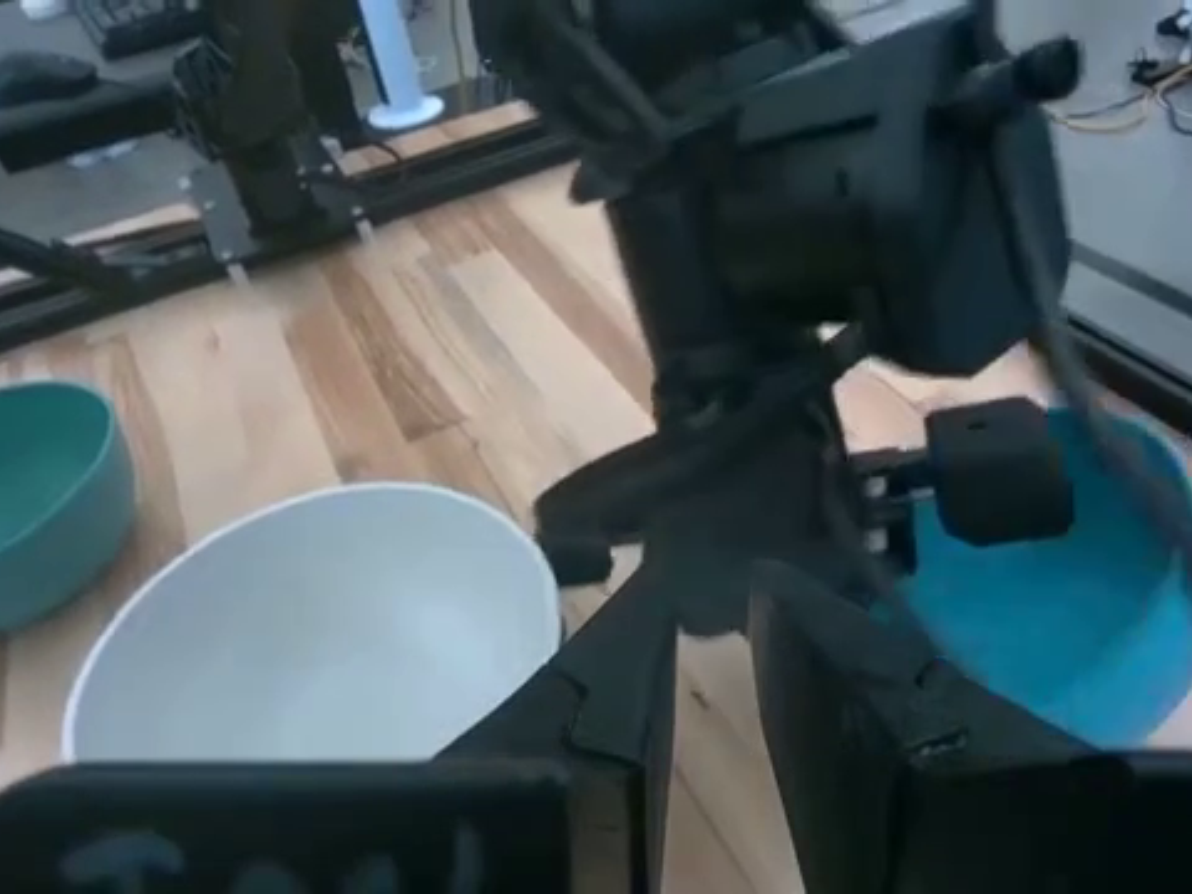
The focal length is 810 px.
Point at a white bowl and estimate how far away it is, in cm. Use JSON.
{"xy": [346, 624], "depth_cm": 30.9}
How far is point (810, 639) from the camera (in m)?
0.081
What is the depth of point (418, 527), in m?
0.302
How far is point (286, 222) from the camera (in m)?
0.659
